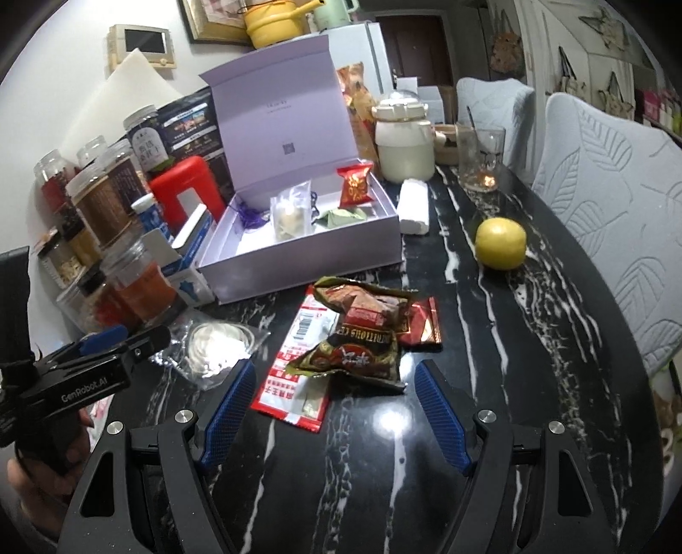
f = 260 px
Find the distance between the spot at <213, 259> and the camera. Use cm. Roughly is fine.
30 cm
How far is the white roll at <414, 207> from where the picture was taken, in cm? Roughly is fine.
32 cm
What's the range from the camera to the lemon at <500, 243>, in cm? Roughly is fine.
21 cm
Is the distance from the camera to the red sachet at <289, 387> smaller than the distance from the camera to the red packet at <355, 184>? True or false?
True
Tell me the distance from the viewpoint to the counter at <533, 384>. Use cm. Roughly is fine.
15 cm
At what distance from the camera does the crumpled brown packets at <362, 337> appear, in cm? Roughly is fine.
17 cm
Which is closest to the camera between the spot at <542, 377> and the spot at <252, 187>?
The spot at <542, 377>
